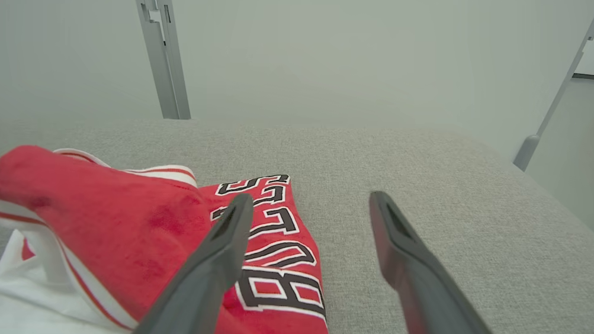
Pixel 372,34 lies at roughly 26 inches from the camera.
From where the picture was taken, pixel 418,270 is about 3 inches away.
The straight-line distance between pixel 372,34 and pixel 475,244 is 22 inches.
